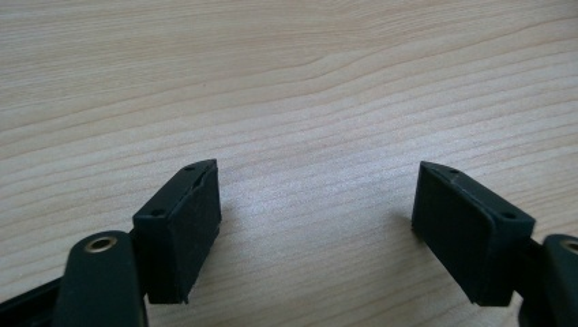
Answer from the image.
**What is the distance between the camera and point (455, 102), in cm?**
13.5 centimeters, roughly.

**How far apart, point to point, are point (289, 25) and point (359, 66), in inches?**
Just about 1.8 inches.

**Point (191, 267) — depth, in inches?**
That's 2.7 inches.

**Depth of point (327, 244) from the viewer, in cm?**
Roughly 10.3 centimeters from the viewpoint.

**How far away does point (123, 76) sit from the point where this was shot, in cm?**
Roughly 14.0 centimeters.

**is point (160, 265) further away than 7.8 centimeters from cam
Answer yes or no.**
no

